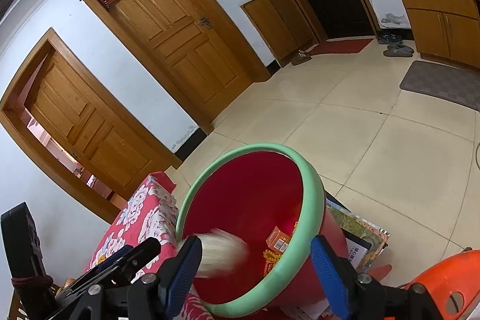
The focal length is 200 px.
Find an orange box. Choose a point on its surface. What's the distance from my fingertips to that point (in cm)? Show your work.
Where the fingertips would meet: pixel (257, 242), depth ≈ 12.9 cm
Orange box: pixel (277, 242), depth ≈ 41.8 cm
Ahead = object depth - fingertip depth = 41.8 - 12.9 = 28.9 cm
Right of the fingertips ≈ 4.6 cm
Down from the fingertips ≈ 8.2 cm
Total distance = sqrt(ahead^2 + right^2 + down^2) = sqrt(28.9^2 + 4.6^2 + 8.2^2) = 30.4 cm
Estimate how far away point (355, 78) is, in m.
1.191
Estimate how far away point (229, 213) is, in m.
0.386
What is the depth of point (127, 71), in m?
1.262
